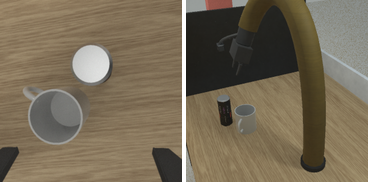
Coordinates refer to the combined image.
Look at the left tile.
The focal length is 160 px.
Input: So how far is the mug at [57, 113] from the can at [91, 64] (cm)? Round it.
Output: 18 centimetres.
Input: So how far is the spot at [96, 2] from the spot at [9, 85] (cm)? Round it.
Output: 25 centimetres.
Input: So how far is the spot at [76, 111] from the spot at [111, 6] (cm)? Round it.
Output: 22 centimetres.
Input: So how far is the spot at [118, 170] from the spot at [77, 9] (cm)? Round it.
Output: 34 centimetres.
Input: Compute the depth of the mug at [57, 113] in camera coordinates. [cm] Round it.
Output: 34 centimetres.
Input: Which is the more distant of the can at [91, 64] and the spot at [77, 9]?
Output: The spot at [77, 9].
